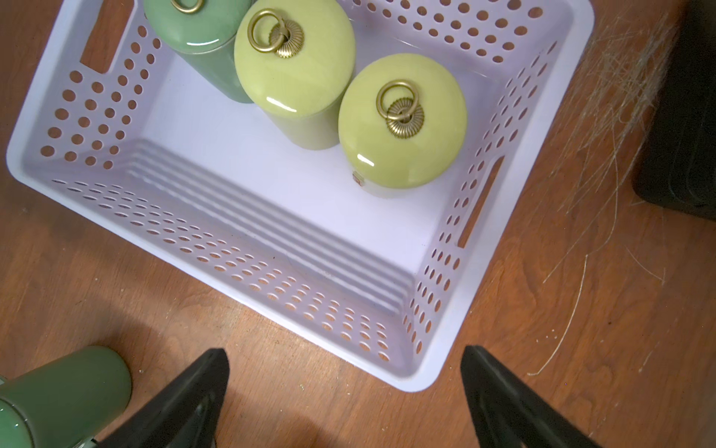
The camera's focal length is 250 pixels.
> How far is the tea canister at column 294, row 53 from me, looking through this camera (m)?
0.154 m.
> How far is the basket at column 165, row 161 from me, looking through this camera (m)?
0.254 m.
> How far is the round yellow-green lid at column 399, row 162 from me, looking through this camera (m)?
0.153 m.
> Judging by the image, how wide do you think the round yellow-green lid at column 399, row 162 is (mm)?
77 mm.
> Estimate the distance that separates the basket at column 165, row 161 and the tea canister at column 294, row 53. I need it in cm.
18.6 cm.
